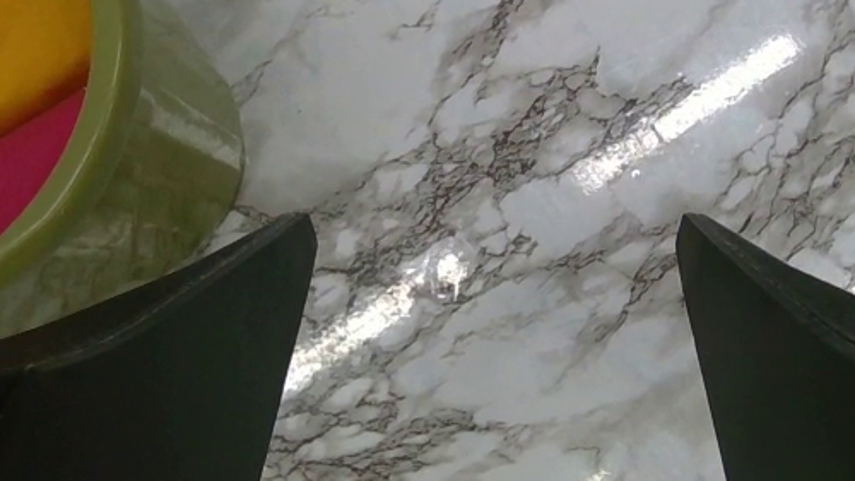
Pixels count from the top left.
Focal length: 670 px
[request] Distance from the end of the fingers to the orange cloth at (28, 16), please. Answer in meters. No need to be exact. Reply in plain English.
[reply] Measured from the fingertips, the orange cloth at (28, 16) is 0.22 meters away.
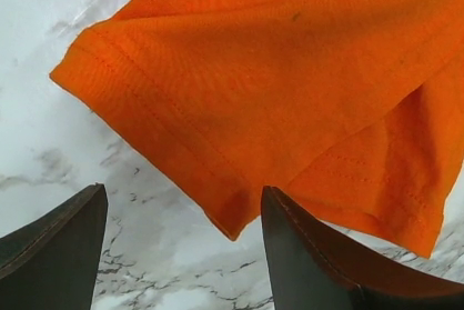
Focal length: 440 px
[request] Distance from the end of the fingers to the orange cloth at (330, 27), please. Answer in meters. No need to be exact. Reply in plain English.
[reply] Measured from the fingertips, the orange cloth at (330, 27) is 0.08 meters away.
